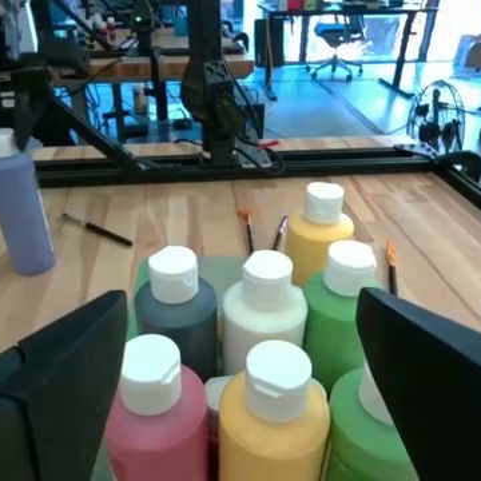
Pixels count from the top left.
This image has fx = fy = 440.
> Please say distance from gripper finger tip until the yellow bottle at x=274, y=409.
Around 8.5 cm, I'd say.
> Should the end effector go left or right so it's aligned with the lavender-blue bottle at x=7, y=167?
My answer: left.
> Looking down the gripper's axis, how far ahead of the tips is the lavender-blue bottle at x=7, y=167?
About 33.2 cm along the axis.
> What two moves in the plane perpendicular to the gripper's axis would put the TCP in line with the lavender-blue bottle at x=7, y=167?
The gripper should go 21.5 cm left and 3.2 cm down.
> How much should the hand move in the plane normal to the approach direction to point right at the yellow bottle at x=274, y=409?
The in-plane displacement from the gripper axis to the yellow bottle at x=274, y=409 amounts to 1.5 cm right and 7.1 cm down.
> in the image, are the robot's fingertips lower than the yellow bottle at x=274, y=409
No.
